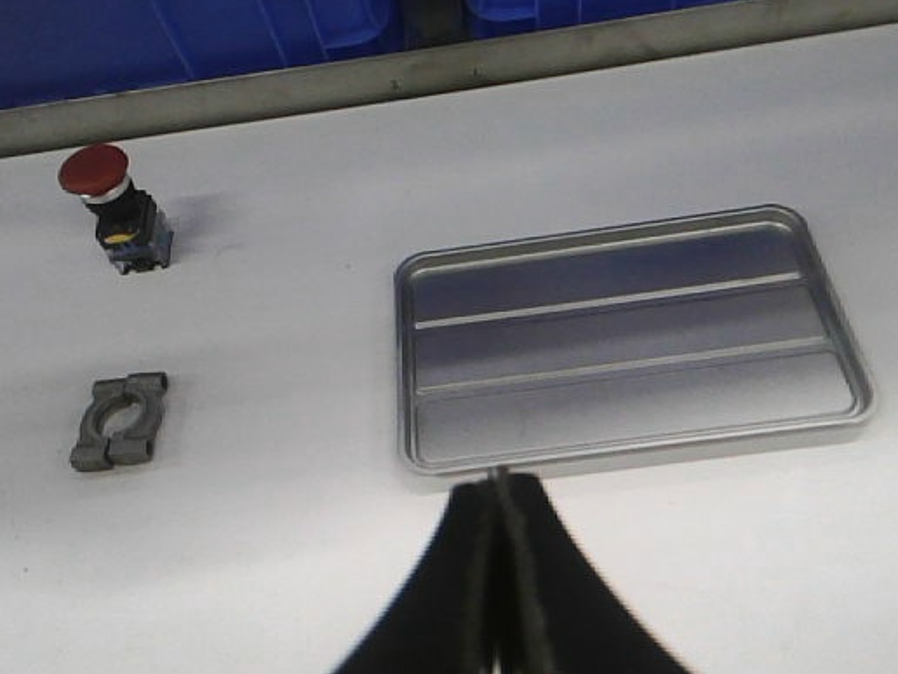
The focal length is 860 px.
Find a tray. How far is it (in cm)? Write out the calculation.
Pixel: (693, 330)
Edge pixels: (401, 365), (841, 311)
Size in pixels = √((841 - 401)² + (365 - 311)²) = 443 px
Physical size ≈ 22.9 cm
Depth = focal length · physical size / size in pixels = 860 · 22.9 / 443 = 44.5 cm
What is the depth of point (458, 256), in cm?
49.7
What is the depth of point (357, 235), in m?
0.525
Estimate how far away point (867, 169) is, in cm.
51.0
